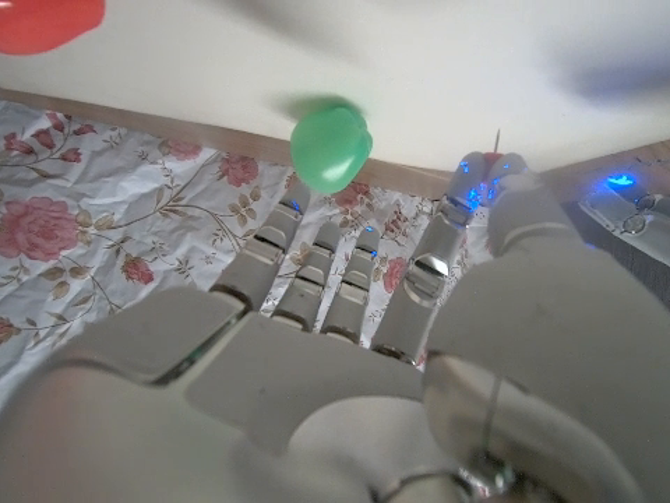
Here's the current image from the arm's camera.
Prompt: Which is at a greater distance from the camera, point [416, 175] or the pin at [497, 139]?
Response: point [416, 175]

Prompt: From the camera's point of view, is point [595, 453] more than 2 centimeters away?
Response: yes

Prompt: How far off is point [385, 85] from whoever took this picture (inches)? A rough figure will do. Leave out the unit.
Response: 10

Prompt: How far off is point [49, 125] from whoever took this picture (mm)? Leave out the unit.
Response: 452

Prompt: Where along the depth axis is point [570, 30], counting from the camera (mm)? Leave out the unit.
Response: 166

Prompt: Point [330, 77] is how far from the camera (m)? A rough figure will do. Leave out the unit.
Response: 0.25

